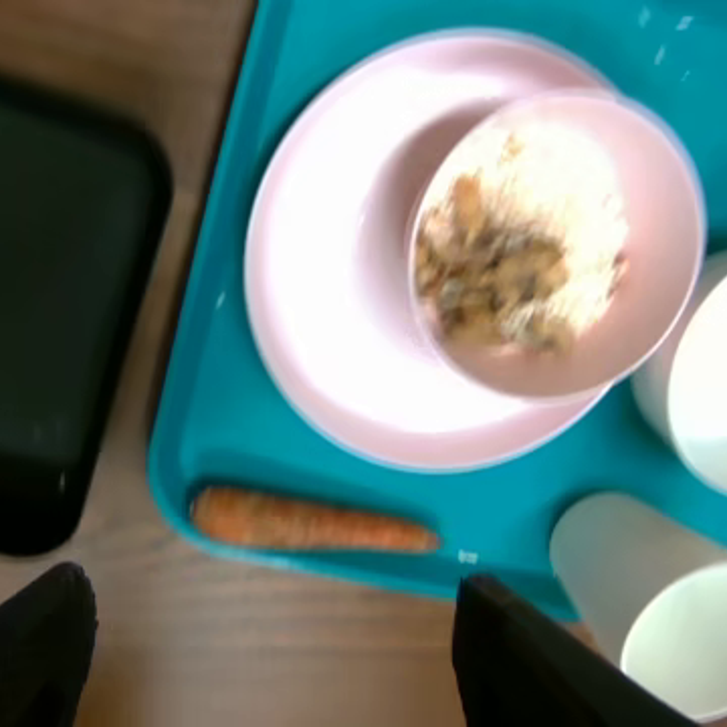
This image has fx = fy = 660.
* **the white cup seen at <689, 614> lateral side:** right
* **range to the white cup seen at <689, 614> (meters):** 0.277
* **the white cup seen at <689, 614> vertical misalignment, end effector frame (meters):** down by 0.144
